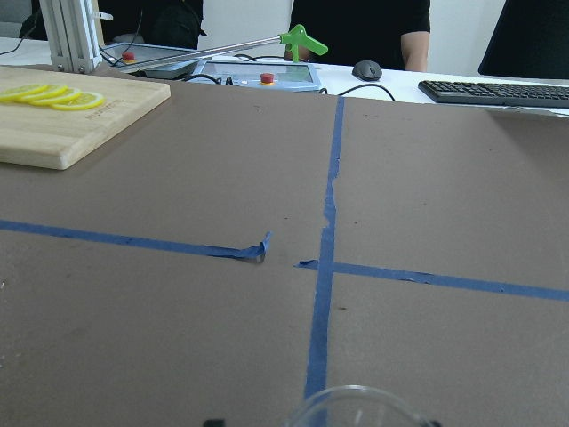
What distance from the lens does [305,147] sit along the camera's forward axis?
17.56 inches

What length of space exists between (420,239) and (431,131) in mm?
248

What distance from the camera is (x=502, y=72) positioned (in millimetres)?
634

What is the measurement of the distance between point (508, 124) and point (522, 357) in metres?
0.420

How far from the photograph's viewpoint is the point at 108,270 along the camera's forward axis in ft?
0.853

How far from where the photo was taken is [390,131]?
19.81 inches

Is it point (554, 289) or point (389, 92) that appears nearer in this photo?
point (554, 289)

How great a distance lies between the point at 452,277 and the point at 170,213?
0.210m

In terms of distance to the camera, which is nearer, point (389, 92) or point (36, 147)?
point (36, 147)

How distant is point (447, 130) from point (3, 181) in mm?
481

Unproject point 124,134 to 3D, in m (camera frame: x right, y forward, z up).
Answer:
(-0.175, 0.444, 0.084)

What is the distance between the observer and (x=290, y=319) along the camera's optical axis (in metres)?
0.234

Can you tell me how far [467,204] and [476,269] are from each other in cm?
9.4

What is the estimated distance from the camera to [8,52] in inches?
45.69

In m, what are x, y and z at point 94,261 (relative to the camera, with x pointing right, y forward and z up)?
(-0.124, 0.267, -0.032)

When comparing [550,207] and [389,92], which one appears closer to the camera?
[550,207]

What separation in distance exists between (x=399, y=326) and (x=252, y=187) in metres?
0.182

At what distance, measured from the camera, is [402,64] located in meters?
1.427

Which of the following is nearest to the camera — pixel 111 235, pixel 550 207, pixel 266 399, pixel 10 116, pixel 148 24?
pixel 266 399

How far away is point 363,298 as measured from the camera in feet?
0.827

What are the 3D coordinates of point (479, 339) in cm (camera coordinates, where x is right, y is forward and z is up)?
(10.9, 23.0, -7.1)

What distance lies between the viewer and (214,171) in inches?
15.21

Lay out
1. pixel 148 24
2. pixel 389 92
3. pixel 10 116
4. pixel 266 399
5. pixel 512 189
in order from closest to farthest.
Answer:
pixel 266 399 < pixel 512 189 < pixel 10 116 < pixel 389 92 < pixel 148 24
